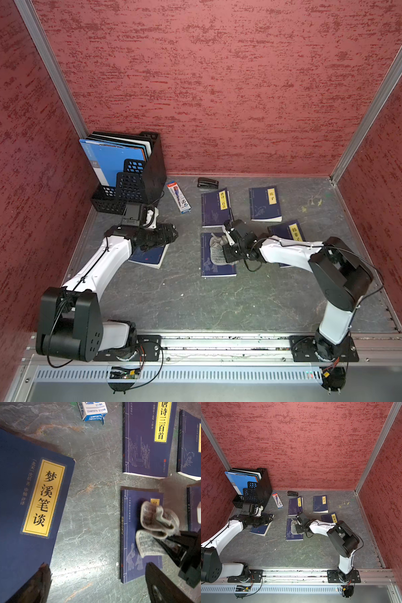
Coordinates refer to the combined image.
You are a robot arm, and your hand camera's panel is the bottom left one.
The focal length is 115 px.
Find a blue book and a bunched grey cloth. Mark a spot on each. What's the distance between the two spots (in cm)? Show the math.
Blue book: pixel (128, 544), depth ≈ 25.2 cm
Bunched grey cloth: pixel (155, 522), depth ≈ 25.1 cm
Gap in the image plane ≈ 7.4 cm
Depth gap = 25.2 - 25.1 = 0.1 cm
Total distance = √(gap in the image plane² + depth gap²) = √(7.4² + 0.1²) = 7.4 cm
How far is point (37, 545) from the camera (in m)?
0.147
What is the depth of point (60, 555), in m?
0.190
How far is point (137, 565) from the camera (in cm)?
26.5
